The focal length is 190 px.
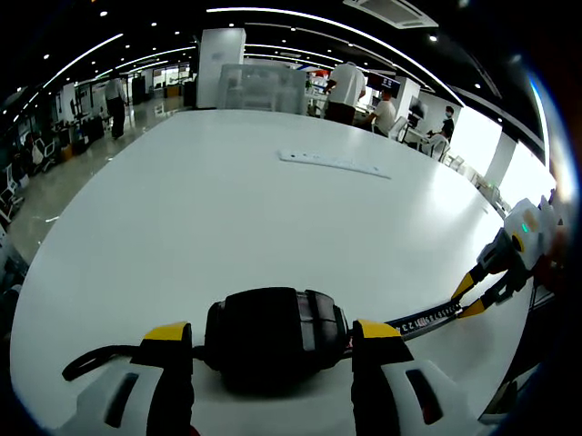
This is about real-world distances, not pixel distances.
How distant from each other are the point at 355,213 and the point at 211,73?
5668 millimetres

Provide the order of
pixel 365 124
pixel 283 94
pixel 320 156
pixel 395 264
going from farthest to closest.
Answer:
pixel 365 124, pixel 283 94, pixel 320 156, pixel 395 264

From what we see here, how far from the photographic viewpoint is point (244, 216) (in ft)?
0.801

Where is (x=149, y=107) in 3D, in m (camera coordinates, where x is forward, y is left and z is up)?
(3.529, 3.507, 3.286)

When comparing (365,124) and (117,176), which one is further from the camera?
(365,124)

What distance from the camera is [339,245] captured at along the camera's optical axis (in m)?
0.231

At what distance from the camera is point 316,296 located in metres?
0.090

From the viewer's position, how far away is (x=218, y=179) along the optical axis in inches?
11.74

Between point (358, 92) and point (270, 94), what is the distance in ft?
8.103

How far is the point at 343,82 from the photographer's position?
2.224 m

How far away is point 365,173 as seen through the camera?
415 millimetres

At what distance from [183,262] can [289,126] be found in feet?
1.963

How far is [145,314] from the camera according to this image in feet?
0.435

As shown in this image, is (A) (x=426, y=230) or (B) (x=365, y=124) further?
(B) (x=365, y=124)

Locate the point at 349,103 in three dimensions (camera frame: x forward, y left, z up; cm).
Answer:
(240.2, -108.2, 197.6)

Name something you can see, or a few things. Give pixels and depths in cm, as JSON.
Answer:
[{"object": "tabletop", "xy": [226, 199], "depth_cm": 26.5}, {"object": "black tape measure case", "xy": [272, 349], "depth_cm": 6.8}]

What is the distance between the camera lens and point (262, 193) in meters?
0.286

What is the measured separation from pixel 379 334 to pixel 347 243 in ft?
0.551
